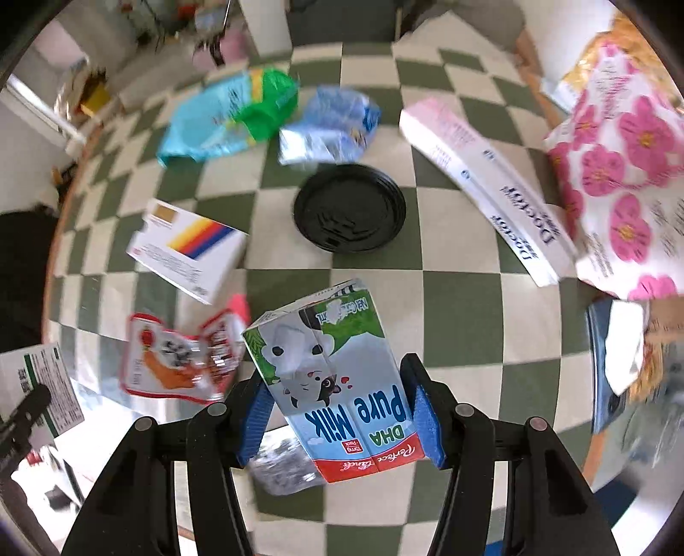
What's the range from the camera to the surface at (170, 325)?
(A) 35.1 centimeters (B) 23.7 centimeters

(B) 23.7 centimeters

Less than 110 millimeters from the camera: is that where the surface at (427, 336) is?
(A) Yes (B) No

(B) No

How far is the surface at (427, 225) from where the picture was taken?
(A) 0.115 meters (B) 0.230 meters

(B) 0.230 meters

